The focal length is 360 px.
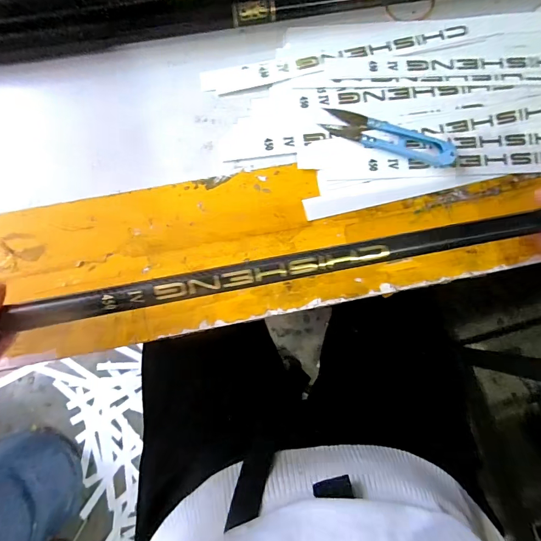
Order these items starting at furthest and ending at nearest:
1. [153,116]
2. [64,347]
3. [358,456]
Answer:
[358,456] > [153,116] > [64,347]

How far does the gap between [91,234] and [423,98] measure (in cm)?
27.7

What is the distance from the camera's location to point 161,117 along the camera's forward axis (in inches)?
11.28

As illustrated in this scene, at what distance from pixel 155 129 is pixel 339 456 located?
13.03 inches

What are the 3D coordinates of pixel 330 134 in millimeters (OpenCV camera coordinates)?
(46, -105, 281)

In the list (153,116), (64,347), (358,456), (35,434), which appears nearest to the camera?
(64,347)

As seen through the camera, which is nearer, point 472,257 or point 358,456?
point 472,257

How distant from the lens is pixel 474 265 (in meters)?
0.271

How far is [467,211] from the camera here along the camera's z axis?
275mm

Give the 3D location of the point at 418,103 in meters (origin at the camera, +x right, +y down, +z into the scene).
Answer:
(0.117, -0.131, 0.287)

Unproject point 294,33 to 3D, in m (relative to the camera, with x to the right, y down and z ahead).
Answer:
(0.020, -0.190, 0.293)

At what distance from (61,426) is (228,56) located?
0.984 metres

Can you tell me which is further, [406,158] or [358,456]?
[358,456]

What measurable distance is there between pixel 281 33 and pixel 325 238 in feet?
0.564

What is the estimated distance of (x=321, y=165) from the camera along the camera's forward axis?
0.278 m

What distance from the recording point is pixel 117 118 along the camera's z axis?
0.289 metres

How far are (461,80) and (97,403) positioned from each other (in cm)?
102.1

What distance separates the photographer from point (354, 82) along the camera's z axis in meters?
0.288

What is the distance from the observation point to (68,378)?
3.097ft

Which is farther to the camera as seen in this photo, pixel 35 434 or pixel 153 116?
pixel 35 434

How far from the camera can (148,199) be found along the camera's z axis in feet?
0.904

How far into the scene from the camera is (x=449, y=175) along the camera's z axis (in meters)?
0.277

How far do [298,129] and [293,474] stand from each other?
0.301 m
